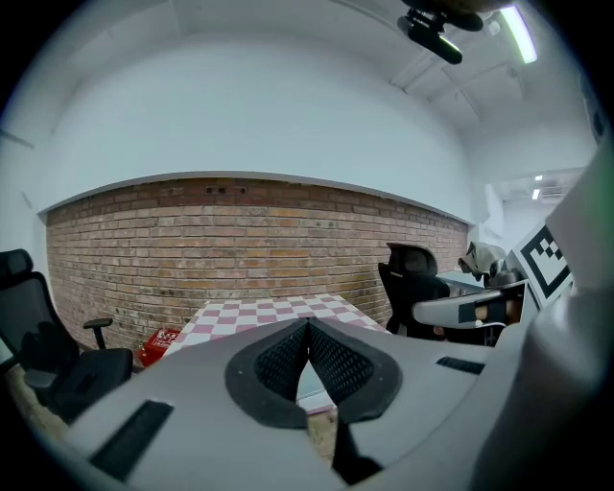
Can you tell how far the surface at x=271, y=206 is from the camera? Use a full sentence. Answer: From where the picture was taken, the surface at x=271, y=206 is about 31.0 inches away.
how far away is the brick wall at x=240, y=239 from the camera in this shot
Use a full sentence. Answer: The z-distance from the camera to the brick wall at x=240, y=239 is 29.6 inches.
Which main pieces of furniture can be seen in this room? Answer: Office chairs and tables
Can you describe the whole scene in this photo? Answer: This is a wide, fisheye view of an indoor workspace, with a gripper's dark-padded fingers in the foreground. A surface with a checkered pattern lies ahead, with black office chairs to either side. Behind it is a wall with exposed brick below and a plain white section above.
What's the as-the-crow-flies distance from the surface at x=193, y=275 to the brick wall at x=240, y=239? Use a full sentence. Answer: The actual distance between the surface at x=193, y=275 and the brick wall at x=240, y=239 is close to 13.6 inches.
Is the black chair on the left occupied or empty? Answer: Empty
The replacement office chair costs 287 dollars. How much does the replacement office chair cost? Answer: The replacement office chair costs 287 dollars.
